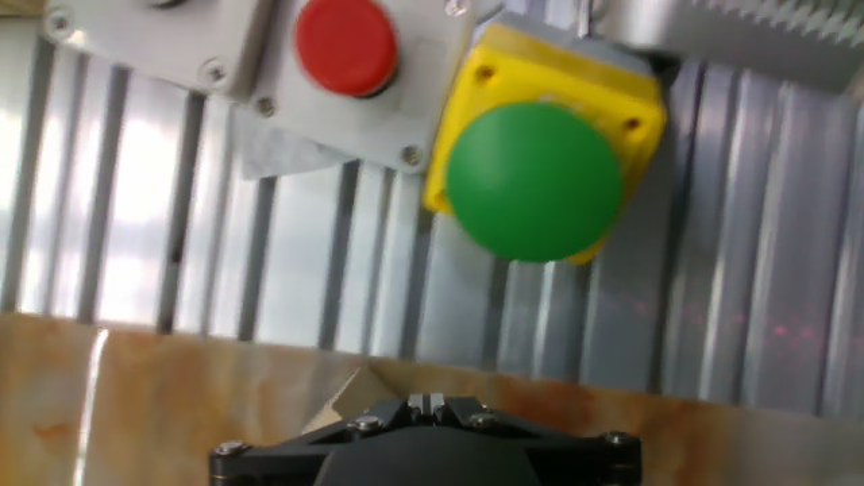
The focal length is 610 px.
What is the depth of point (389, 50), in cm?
19.8
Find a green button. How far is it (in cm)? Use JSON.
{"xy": [535, 182], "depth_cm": 19.9}
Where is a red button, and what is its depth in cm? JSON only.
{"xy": [343, 31], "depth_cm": 19.6}
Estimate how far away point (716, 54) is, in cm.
11.4
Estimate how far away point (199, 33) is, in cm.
21.6
